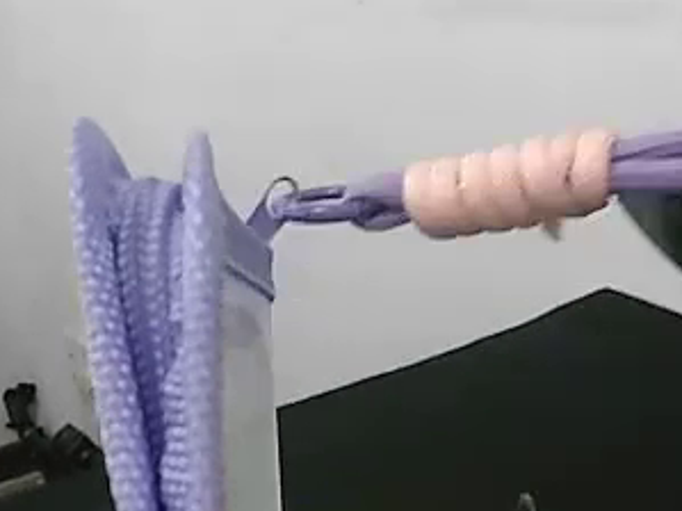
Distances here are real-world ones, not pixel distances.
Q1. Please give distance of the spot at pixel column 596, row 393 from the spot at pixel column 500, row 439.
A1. about 8.8 cm

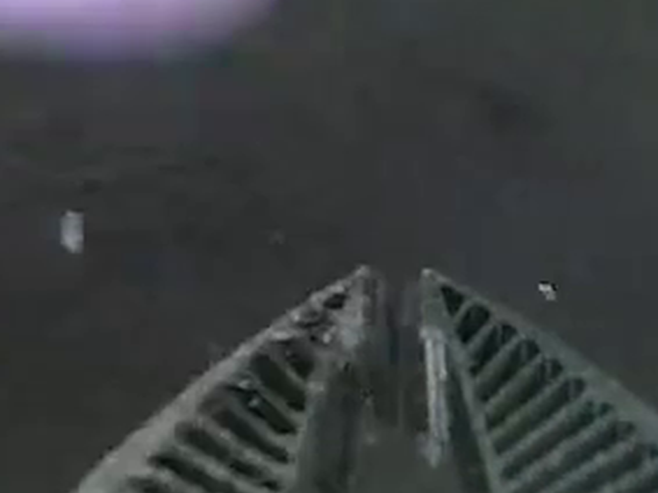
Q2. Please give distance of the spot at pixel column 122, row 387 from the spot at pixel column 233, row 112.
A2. about 7.0 cm

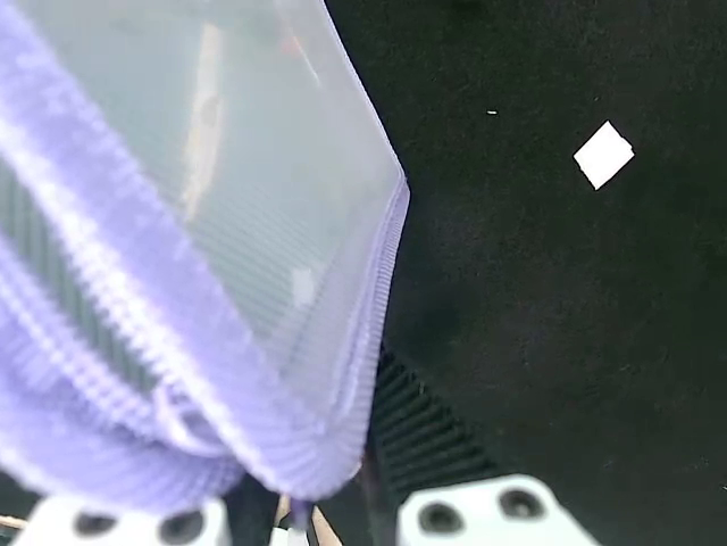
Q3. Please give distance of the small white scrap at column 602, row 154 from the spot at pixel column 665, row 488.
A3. about 19.3 cm

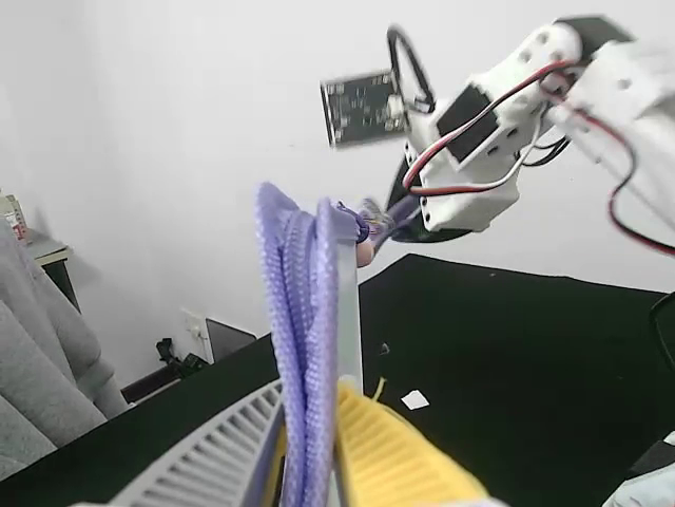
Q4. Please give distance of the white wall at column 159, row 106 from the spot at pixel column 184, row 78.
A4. about 18.6 cm

